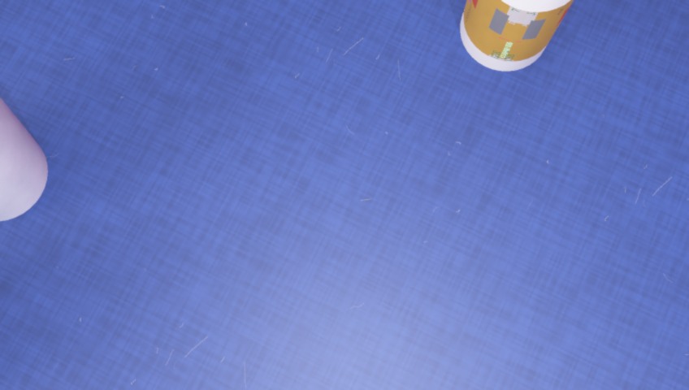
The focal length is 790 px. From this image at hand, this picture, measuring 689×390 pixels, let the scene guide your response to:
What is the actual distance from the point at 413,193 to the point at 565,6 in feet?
0.439

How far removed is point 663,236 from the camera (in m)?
0.460

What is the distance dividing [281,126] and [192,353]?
14.3 centimetres

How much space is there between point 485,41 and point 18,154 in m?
0.265

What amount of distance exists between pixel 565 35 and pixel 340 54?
0.140 metres

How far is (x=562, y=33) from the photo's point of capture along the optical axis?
489mm

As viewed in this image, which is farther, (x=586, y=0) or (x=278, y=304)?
(x=586, y=0)

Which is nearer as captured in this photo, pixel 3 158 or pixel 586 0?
pixel 3 158

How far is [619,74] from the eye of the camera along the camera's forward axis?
0.483 m

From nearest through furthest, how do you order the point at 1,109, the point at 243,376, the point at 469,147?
the point at 1,109 < the point at 243,376 < the point at 469,147

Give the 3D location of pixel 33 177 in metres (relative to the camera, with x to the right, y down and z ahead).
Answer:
(-0.175, -0.010, 0.444)

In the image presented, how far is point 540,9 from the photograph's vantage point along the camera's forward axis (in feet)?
1.324

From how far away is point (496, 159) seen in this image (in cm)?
47.1

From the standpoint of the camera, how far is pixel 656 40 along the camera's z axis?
1.601 ft

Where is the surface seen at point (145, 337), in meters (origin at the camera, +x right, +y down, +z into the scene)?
(-0.113, 0.081, 0.447)

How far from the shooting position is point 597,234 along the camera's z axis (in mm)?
460

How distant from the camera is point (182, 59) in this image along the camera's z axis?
48.6 cm

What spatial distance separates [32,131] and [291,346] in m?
0.203

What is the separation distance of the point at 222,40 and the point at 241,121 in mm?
55

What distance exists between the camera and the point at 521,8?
405 mm

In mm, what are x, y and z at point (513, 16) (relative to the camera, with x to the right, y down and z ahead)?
(89, -94, 416)

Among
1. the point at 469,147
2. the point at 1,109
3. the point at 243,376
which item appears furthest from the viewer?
the point at 469,147

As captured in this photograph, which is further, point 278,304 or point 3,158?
point 278,304
